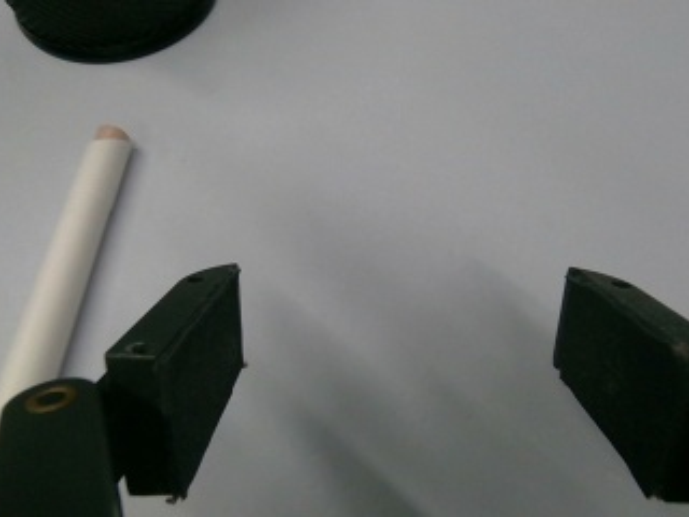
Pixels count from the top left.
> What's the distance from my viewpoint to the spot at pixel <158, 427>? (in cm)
6.4 centimeters, roughly.
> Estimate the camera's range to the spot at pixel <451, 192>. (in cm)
Approximately 15.7 centimeters.
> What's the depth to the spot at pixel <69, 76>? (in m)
Approximately 0.183 meters.
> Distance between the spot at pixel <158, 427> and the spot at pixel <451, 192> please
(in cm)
About 12.0 centimeters.
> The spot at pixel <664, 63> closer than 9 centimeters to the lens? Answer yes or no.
no
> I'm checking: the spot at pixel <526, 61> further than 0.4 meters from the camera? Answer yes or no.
no
